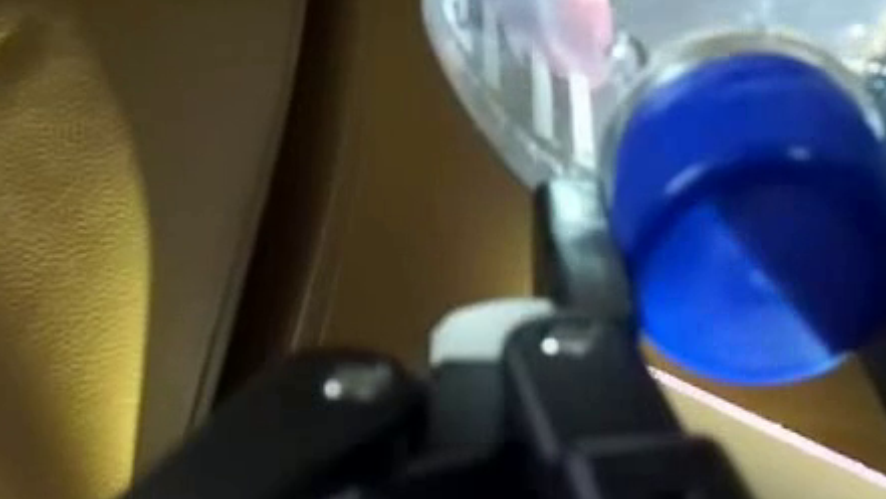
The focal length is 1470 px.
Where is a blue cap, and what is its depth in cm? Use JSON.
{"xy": [754, 204], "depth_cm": 14.7}
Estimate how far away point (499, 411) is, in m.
0.125
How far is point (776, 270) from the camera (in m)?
0.150
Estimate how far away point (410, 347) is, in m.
0.411
